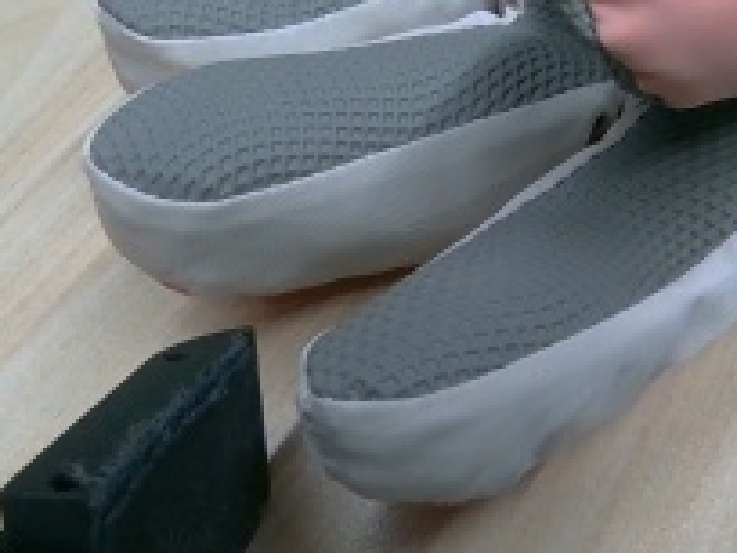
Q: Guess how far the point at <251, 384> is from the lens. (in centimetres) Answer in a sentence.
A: The point at <251, 384> lies at roughly 8.9 cm from the camera.
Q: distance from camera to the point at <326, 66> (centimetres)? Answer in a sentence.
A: The point at <326, 66> appears at a camera distance of 10.7 cm.
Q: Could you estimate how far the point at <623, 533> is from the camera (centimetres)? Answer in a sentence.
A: The camera is separated from the point at <623, 533> by 9.5 cm.
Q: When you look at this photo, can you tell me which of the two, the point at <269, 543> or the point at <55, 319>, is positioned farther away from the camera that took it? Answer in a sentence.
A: Given the point at <269, 543> and the point at <55, 319>, the farther one from the lens is the point at <55, 319>.
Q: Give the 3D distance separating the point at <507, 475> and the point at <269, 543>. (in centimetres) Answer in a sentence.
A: Taking depth into account, the point at <507, 475> and the point at <269, 543> are 3.3 cm apart.
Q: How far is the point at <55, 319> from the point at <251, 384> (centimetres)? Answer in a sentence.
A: In the real scene, the point at <55, 319> and the point at <251, 384> are separated by 4.8 cm, point to point.
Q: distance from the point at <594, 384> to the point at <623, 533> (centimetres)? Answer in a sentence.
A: The segment joining the point at <594, 384> and the point at <623, 533> has a length of 2.1 cm.
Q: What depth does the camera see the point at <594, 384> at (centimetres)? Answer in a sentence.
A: The distance between the camera and the point at <594, 384> comes out to 9.2 cm.
